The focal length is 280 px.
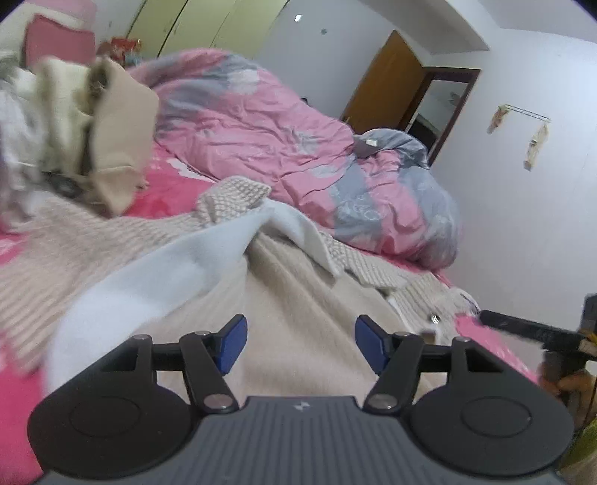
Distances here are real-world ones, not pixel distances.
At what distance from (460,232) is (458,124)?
5.334 feet

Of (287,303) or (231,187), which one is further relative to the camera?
(231,187)

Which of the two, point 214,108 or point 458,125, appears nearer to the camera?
point 214,108

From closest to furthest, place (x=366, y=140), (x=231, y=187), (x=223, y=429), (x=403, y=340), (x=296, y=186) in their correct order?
(x=223, y=429) → (x=403, y=340) → (x=231, y=187) → (x=296, y=186) → (x=366, y=140)

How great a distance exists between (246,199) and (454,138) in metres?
2.152

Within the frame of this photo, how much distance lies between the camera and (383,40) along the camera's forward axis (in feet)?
6.869

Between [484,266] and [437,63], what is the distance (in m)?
2.281

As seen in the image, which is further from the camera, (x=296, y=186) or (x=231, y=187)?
(x=296, y=186)

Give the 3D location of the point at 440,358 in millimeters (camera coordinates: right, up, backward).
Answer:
(50, -37, -86)

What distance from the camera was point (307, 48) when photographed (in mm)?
2054

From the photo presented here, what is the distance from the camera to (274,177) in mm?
725

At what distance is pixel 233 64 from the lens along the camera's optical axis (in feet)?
2.559

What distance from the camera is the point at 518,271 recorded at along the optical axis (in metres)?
1.260

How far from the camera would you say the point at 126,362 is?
7.6cm

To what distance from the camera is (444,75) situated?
7.070 feet

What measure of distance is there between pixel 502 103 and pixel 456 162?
65.9cm

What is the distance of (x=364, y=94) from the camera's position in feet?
7.118

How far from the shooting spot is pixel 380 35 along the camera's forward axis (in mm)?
2057

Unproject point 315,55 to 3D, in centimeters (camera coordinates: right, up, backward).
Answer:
(13.4, 187.0, -210.4)

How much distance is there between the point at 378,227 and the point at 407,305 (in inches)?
11.67

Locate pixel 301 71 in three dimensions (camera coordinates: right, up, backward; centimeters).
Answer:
(0.5, 170.6, -216.8)

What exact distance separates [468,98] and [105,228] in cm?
263.7

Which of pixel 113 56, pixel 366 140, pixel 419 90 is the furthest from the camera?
pixel 419 90
